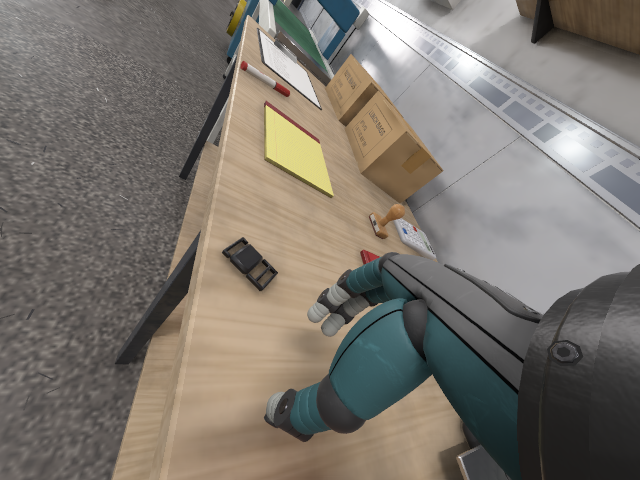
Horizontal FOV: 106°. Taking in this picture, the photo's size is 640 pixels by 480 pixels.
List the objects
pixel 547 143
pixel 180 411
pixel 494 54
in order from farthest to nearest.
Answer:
1. pixel 494 54
2. pixel 547 143
3. pixel 180 411

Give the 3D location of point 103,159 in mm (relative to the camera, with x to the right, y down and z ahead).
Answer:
(-955, -355, 1062)

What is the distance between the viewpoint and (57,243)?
798mm

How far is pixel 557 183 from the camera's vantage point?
1.915 ft

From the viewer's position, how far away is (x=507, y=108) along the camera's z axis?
2.400 feet

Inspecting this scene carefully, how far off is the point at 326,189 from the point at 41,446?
0.900 m

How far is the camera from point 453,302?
65 mm

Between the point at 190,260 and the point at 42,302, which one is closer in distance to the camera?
the point at 190,260

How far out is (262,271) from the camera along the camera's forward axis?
0.261 meters

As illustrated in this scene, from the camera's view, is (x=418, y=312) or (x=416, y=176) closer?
(x=418, y=312)

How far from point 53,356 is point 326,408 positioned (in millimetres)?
971

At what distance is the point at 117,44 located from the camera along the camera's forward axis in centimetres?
154.7

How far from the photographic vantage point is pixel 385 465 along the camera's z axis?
0.229 m

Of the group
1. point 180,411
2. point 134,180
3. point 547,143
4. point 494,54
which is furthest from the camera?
point 134,180

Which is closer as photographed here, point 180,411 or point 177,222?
point 180,411

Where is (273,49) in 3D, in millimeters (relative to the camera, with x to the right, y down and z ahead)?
(-157, -644, 815)

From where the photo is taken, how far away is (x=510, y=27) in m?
0.823

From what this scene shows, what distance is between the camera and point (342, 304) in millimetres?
166

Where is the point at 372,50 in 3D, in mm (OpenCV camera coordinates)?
(320, -1154, 1467)

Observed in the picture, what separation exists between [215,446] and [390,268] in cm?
16.5

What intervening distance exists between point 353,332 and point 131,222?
3.969 ft

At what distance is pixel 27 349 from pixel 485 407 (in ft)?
3.381

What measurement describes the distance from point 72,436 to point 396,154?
1.113 metres
